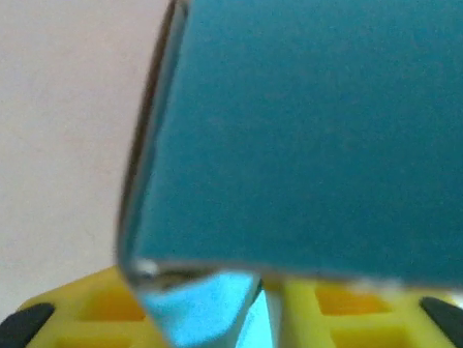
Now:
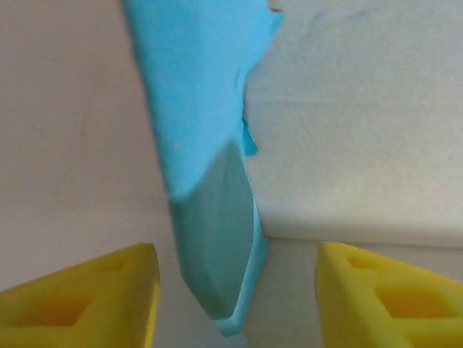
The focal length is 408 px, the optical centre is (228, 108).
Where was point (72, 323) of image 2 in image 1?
on the gripper
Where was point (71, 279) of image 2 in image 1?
on the gripper
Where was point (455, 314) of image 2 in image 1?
on the gripper
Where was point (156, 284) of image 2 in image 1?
on the gripper
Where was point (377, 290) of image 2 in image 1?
on the gripper
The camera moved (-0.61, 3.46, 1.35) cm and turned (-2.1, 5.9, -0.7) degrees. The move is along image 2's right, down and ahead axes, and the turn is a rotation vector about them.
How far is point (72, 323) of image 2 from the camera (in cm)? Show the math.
Match in image 1: it moves with the camera, so can't triangulate
Depth by eye ≈ 5.8 cm
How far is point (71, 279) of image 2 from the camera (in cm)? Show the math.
Match in image 1: it moves with the camera, so can't triangulate
Depth by eye ≈ 7.2 cm
